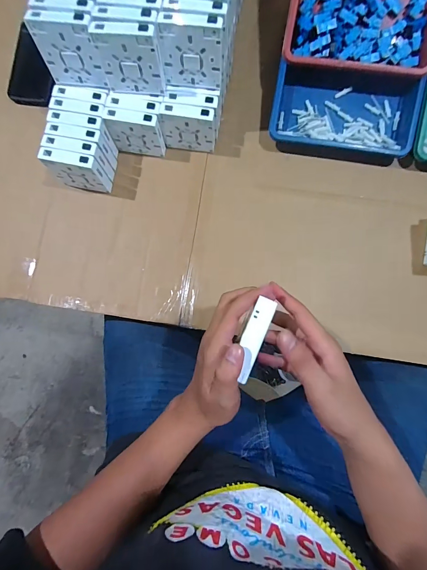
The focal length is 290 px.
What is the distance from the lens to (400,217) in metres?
0.51

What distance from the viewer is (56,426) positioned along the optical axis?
46.99 inches

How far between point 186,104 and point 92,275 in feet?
1.04

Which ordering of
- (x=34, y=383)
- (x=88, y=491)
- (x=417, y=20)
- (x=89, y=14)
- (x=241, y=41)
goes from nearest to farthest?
(x=88, y=491), (x=89, y=14), (x=417, y=20), (x=241, y=41), (x=34, y=383)

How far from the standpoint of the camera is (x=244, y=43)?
0.56 metres

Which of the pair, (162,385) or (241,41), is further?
(241,41)

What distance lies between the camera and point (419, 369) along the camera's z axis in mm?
493

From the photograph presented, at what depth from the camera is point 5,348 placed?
1240mm

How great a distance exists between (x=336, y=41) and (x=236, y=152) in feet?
0.74

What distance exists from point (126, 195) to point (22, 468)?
1230 millimetres

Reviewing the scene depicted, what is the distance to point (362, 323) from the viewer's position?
525 millimetres

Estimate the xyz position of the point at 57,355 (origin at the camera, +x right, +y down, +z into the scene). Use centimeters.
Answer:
(-66.6, 30.1, 125.3)

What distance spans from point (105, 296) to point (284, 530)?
398mm

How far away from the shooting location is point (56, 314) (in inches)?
50.38

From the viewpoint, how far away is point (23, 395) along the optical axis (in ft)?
3.92

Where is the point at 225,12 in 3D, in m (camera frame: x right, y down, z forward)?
(0.015, -0.354, 0.381)

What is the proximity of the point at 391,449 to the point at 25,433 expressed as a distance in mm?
1362

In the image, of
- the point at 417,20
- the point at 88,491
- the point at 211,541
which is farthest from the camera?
the point at 417,20

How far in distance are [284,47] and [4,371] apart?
1441mm

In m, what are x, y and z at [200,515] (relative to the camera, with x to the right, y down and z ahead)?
(-0.012, 0.221, 0.281)

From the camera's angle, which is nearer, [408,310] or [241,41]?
[408,310]

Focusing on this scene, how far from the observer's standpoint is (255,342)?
285 mm

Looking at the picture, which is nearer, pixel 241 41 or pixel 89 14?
pixel 89 14
